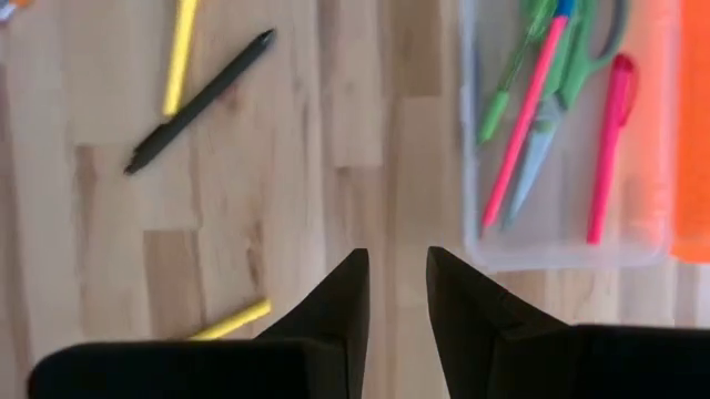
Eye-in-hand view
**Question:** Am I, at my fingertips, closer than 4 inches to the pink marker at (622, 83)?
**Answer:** no

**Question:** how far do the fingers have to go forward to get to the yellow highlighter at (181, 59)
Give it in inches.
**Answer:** roughly 7 inches

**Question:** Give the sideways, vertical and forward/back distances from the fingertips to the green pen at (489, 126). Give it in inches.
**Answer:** right: 3 inches; up: 1 inch; forward: 6 inches

